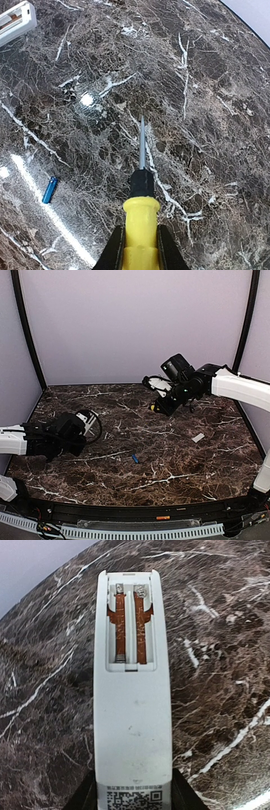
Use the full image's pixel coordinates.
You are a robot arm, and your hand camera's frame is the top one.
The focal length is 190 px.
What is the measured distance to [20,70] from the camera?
0.30m

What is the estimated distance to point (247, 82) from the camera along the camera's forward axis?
30.8cm

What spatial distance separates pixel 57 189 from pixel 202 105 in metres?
0.26

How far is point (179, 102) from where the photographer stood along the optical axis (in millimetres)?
294

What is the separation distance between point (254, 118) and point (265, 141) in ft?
0.15

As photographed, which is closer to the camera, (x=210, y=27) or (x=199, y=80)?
(x=199, y=80)

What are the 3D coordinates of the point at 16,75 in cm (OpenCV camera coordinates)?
(-21.9, -11.0, 29.9)

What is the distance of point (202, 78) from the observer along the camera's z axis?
1.000 ft

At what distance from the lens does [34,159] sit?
0.27 meters

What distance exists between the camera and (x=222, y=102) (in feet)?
0.97

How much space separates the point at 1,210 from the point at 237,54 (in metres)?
0.52

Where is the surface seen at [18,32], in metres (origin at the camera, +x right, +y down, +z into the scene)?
(-0.133, -0.115, 0.171)

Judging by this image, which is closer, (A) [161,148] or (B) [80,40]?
(A) [161,148]

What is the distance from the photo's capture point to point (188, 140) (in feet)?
0.93

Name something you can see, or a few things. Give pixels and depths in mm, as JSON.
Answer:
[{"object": "battery", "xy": [50, 189], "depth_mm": 256}]

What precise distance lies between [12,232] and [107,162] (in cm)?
20.6

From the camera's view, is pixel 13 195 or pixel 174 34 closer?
pixel 13 195

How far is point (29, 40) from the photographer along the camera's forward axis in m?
0.32
